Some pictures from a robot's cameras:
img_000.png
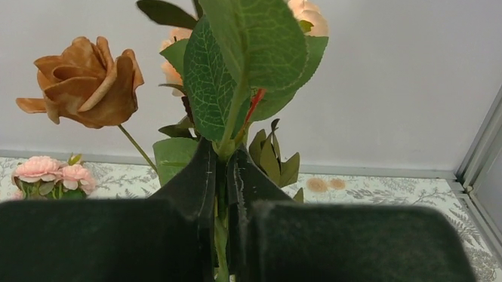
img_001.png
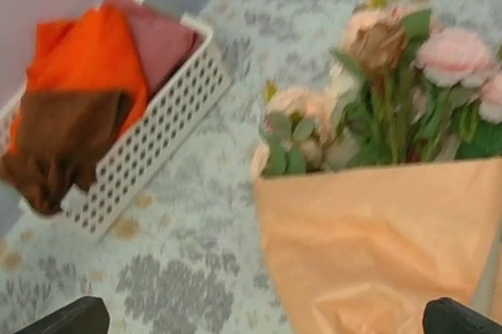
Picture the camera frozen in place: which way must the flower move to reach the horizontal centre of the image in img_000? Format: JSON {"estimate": "right"}
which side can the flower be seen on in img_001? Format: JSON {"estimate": "right"}
